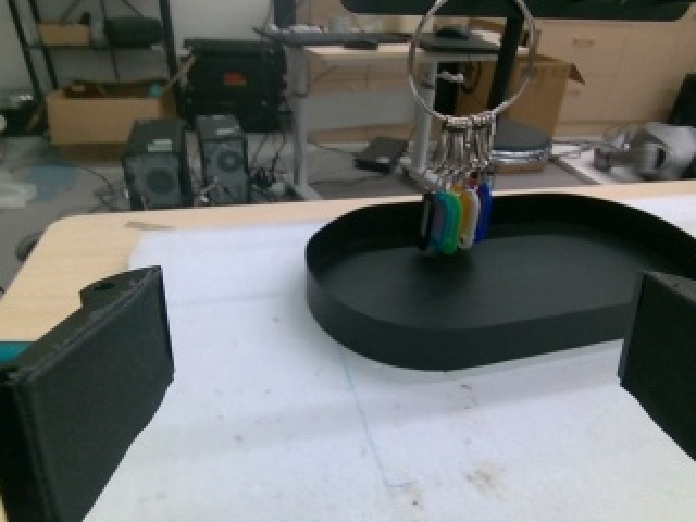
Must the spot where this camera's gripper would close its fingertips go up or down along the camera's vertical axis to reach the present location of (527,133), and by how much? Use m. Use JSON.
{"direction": "up", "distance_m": 0.390}

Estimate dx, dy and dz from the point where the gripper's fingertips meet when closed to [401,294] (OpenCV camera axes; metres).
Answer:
(0.027, 0.016, 0.211)

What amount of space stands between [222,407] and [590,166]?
8.768 ft

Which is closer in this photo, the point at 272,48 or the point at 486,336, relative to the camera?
the point at 486,336

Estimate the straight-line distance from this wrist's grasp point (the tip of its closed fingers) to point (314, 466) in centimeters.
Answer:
13.3

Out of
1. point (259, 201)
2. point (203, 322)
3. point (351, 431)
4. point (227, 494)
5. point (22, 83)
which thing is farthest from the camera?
point (22, 83)

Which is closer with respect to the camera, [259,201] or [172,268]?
[172,268]

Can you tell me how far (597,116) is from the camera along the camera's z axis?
9.795 ft

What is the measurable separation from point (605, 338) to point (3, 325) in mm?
388

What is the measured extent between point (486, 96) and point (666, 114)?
1.553 metres

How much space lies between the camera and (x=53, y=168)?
224.5 cm

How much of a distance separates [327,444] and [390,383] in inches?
2.04

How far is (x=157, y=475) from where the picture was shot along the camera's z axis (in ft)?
0.672

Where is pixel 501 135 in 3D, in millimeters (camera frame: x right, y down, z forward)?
(448, -366, 1377)

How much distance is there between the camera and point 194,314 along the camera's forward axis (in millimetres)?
302

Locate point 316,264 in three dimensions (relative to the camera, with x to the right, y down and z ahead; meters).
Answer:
(-0.022, 0.002, 0.336)

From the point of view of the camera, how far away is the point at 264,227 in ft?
1.336

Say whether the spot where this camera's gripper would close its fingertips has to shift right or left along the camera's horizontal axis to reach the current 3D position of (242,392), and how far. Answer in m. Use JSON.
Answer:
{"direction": "left", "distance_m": 0.065}

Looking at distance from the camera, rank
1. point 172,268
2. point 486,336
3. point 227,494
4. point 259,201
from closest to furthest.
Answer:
point 227,494 → point 486,336 → point 172,268 → point 259,201

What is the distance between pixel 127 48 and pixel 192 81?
1.224 ft

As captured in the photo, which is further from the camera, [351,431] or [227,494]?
[351,431]

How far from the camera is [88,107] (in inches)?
86.04

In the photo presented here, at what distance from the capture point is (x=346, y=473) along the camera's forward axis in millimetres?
210

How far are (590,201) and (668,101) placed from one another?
3.369 m

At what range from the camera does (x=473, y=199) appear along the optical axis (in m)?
0.340

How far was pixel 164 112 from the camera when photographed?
236.9cm

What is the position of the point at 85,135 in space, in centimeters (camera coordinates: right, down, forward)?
(-125.2, -59.8, 224.3)
